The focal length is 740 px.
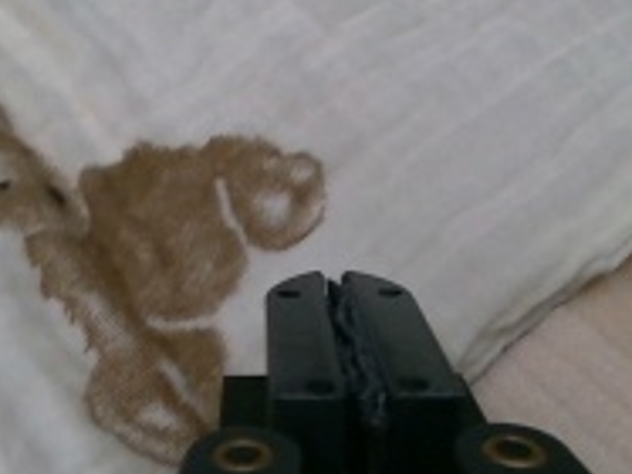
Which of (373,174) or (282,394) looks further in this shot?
(373,174)

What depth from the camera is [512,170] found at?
0.462 ft

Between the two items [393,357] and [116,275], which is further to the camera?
[116,275]

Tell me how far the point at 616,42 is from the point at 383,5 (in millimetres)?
48

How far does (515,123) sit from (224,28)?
6.2 cm

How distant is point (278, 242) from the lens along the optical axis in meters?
0.13

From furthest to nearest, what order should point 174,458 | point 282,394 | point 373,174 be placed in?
1. point 373,174
2. point 174,458
3. point 282,394

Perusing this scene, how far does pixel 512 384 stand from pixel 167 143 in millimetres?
77

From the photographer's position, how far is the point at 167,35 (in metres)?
0.15

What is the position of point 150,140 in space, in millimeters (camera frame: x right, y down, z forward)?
(-32, -19, 143)

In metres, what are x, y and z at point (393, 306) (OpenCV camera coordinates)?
(0.009, 0.009, 0.091)

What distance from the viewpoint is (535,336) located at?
0.412ft

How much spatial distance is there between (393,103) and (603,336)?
58 millimetres

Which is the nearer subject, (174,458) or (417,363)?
(417,363)

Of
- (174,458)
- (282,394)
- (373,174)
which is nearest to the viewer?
(282,394)

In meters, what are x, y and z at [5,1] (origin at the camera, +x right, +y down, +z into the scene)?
(-0.068, -0.051, 0.159)

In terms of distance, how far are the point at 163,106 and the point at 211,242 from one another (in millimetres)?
32

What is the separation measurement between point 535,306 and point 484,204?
2.1 centimetres

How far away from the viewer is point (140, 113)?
0.478 feet

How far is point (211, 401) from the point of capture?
0.391 ft

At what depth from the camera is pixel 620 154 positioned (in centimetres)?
14.3

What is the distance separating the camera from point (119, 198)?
0.448 feet

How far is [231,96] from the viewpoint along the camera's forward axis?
0.485 feet
